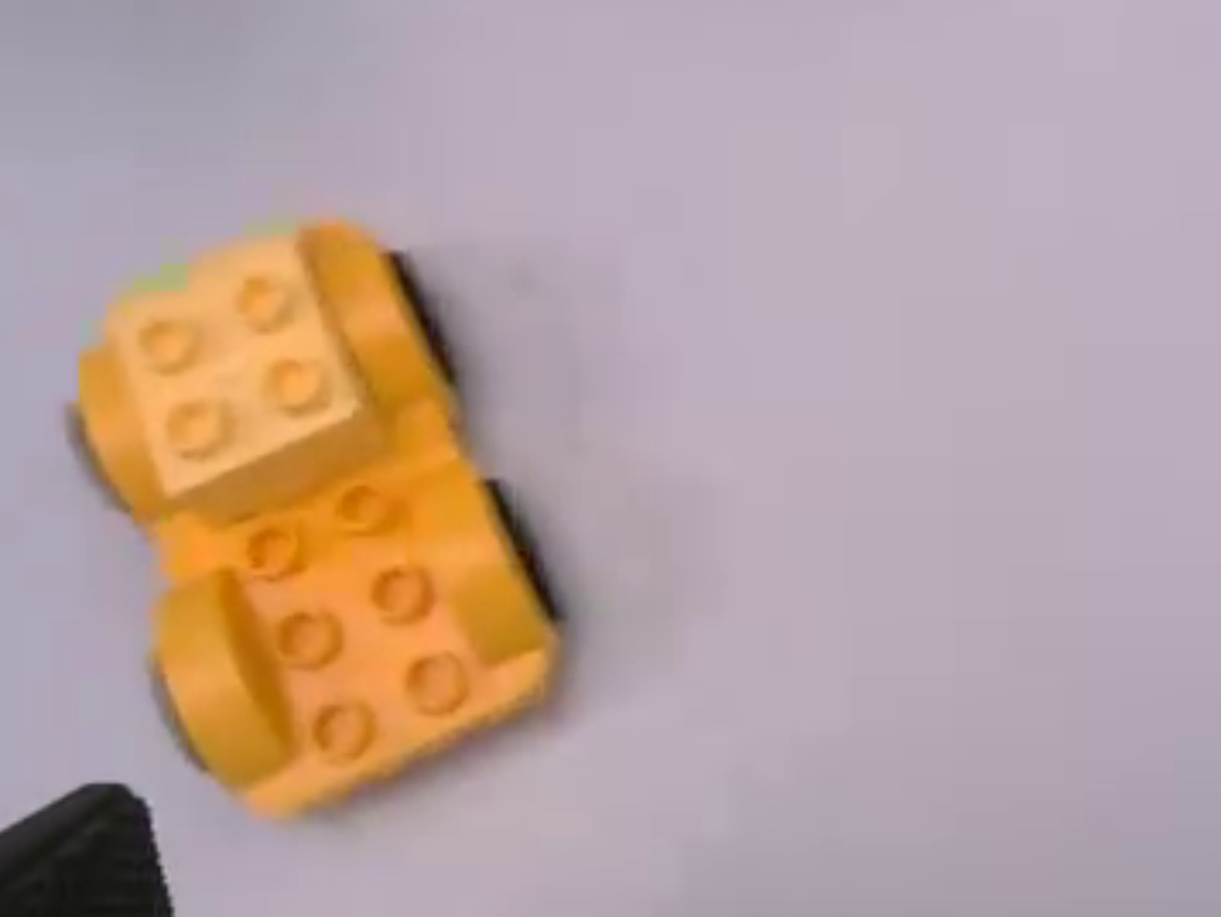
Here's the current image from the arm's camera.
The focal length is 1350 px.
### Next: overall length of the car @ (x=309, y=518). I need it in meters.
close to 0.088 meters

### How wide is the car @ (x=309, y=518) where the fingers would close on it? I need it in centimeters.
5.4 centimeters

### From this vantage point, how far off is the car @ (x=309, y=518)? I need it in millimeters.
Around 220 millimeters.

